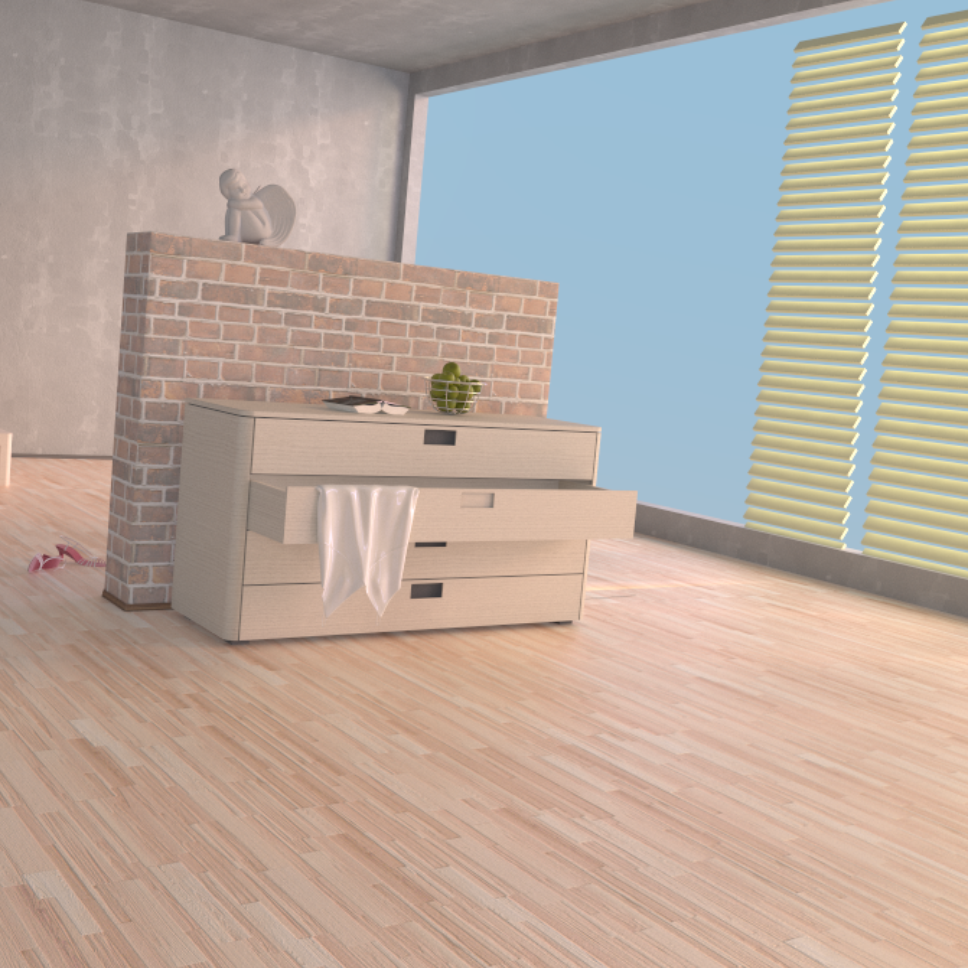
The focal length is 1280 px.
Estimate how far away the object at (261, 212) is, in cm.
375.0
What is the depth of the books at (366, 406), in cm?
361.2
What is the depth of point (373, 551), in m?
3.18
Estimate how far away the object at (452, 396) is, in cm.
384.1
